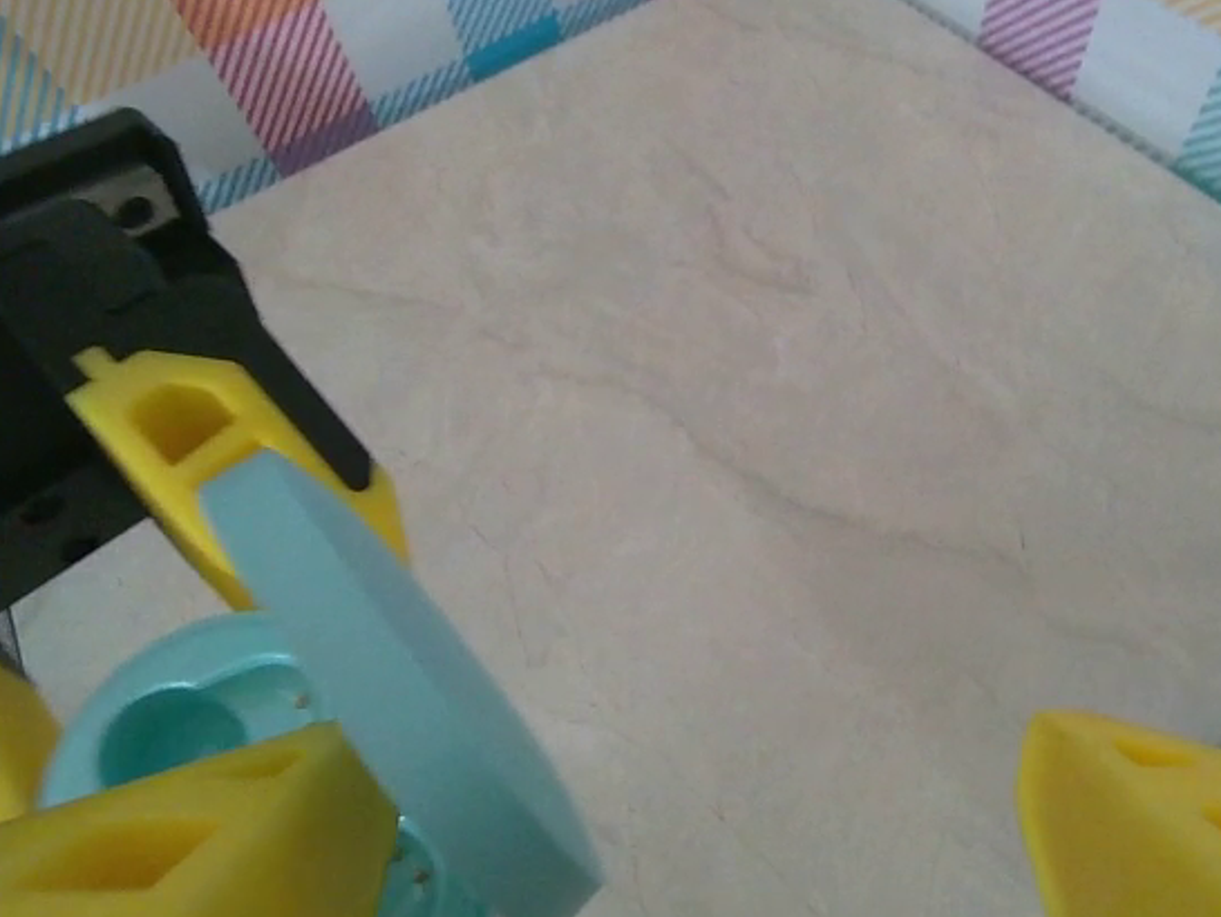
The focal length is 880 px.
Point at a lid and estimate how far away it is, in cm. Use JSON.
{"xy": [423, 716], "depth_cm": 7.2}
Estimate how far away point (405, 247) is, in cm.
58.2
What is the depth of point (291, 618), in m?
0.073
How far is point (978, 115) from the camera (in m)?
0.594
